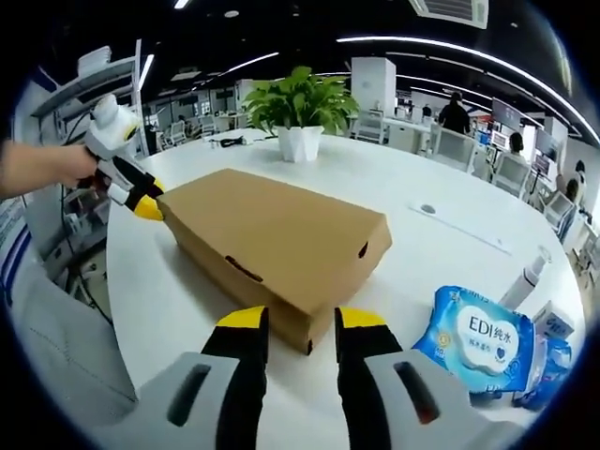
I'm checking: the spot at (225,183) further than 10 cm from the camera?
[1] Yes
[2] No
[1] Yes
I'm checking: the spot at (250,269) further than 19 cm from the camera?
[1] No
[2] Yes
[1] No
I'm checking: the spot at (365,58) further than 190 cm from the camera?
[1] No
[2] Yes
[2] Yes
I'm checking: the spot at (205,217) further than 11 cm from the camera?
[1] No
[2] Yes
[2] Yes
